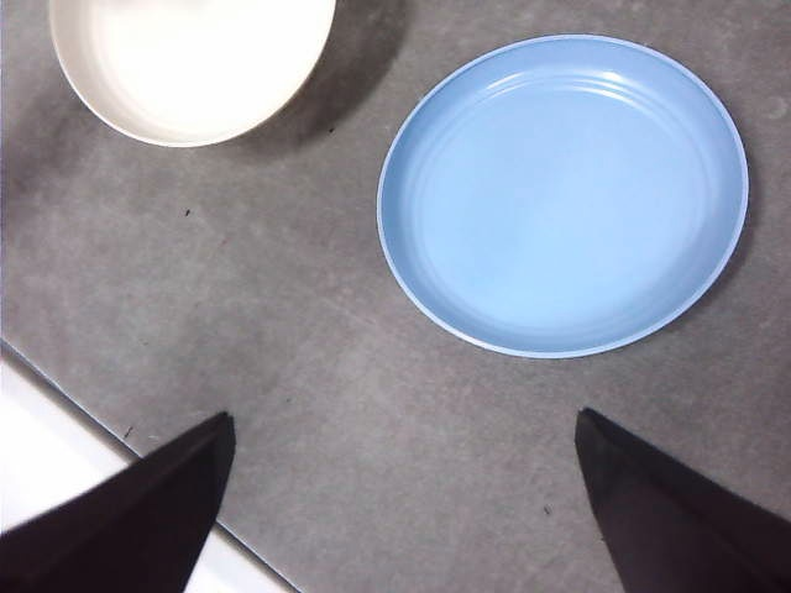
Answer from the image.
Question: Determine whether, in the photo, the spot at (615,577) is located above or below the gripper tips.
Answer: below

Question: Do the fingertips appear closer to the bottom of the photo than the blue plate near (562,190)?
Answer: yes

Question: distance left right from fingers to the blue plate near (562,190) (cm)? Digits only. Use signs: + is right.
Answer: +9.3

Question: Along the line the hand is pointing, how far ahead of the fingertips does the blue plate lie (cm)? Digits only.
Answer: 22.6

